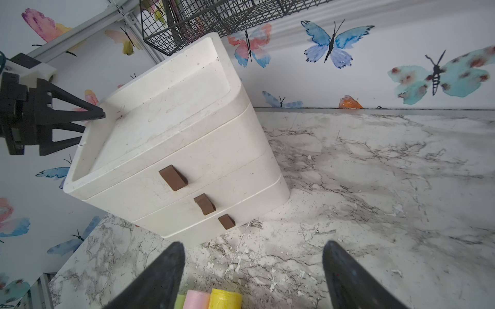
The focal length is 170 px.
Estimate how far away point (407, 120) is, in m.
0.367
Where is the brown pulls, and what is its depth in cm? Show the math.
Pixel: (173, 178)
Opposite edges: (165, 167), (182, 187)
Apparent size = sqrt((182 - 165)^2 + (187 - 167)^2) = 26 px
Real size ≈ 3.5 cm
Distance = focal length * real size / apparent size = 170 * 3.5 / 26 = 22.9 cm
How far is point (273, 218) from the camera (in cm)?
35.6
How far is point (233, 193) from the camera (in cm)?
29.6
